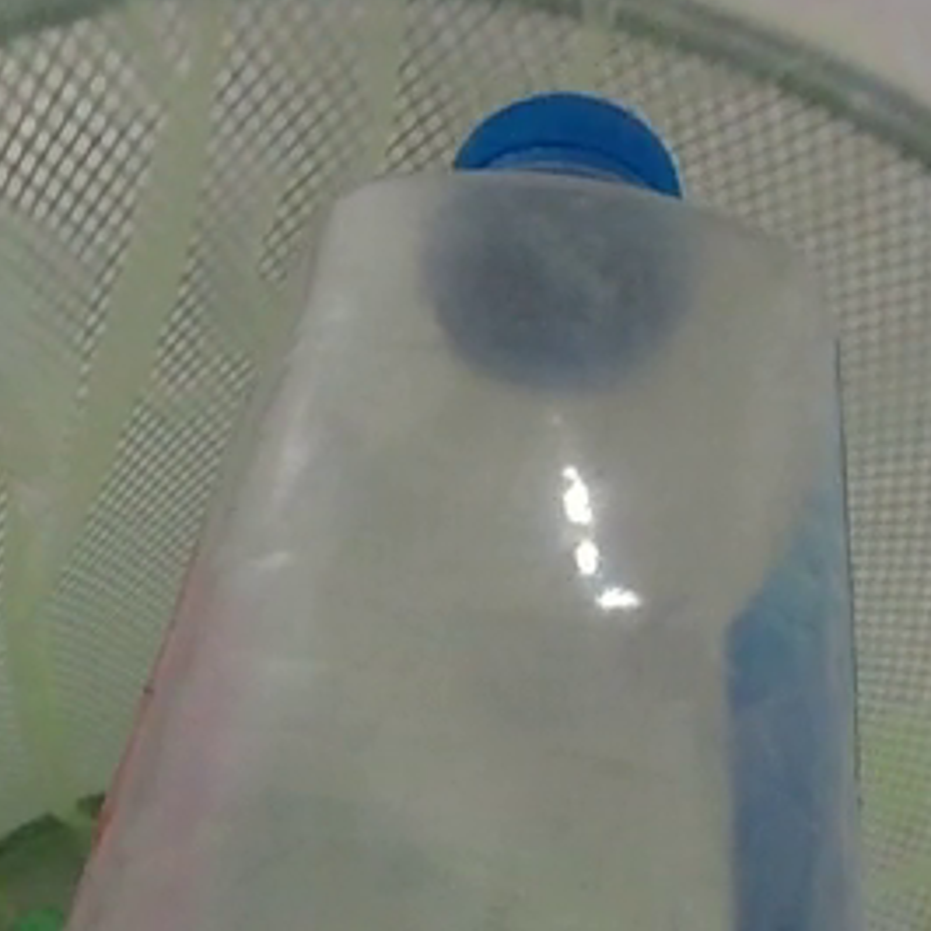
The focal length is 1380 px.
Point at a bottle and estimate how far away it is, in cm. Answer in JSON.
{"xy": [498, 894], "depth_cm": 7.6}
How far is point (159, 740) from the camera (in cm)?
8.5
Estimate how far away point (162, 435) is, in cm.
23.6
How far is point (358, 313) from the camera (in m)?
0.101
